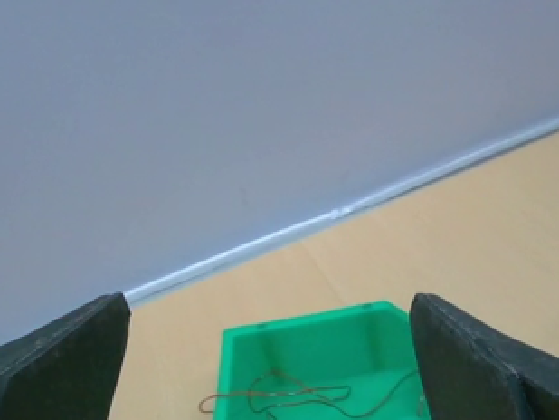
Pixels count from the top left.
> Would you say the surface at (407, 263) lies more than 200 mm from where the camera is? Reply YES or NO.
YES
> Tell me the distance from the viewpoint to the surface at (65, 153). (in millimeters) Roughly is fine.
545 mm
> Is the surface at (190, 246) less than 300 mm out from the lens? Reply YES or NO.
NO
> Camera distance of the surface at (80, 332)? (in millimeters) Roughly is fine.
118 mm
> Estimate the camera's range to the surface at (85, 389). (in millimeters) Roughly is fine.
119 mm
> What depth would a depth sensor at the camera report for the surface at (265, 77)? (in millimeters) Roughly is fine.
576 mm
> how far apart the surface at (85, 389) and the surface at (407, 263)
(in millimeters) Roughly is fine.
484 mm
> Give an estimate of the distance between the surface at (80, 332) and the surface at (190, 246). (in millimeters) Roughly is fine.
537 mm
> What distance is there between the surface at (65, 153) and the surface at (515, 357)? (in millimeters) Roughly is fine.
532 mm
